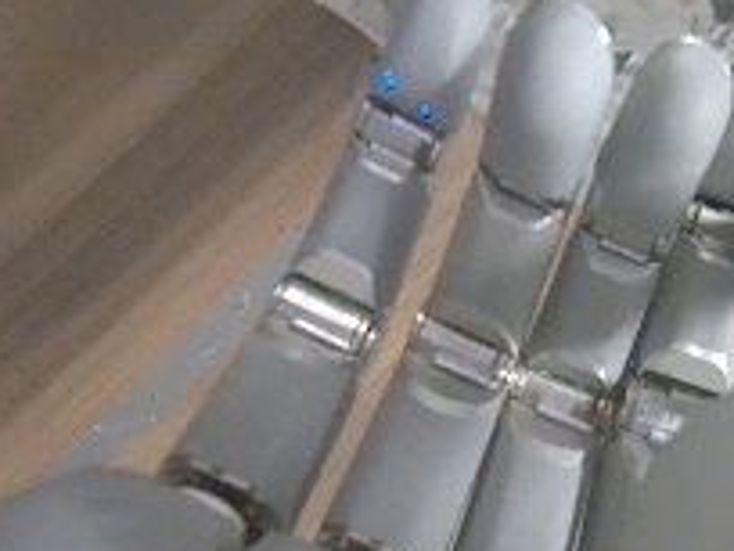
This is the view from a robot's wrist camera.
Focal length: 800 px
camera to the spot at pixel (x=196, y=95) distance pls
24.6 centimetres.
Hey, which is nearer the camera, the spot at pixel (x=30, y=106) or the spot at pixel (x=124, y=307)?
The spot at pixel (x=30, y=106).
Does the spot at pixel (x=239, y=271) fall at a range of less than 52 centimetres from the camera?
Yes.
Estimate the camera's range to the spot at pixel (x=192, y=70).
24.1 centimetres.
Need depth of the spot at pixel (x=167, y=109) from the camera.
24.5 centimetres.
Not the pixel distance, the real one: how far is the spot at pixel (x=196, y=95) from the spot at pixel (x=52, y=109)?
3.6 centimetres.
Where along the depth axis is the spot at pixel (x=52, y=109), counting from the camera?
22.9 centimetres.
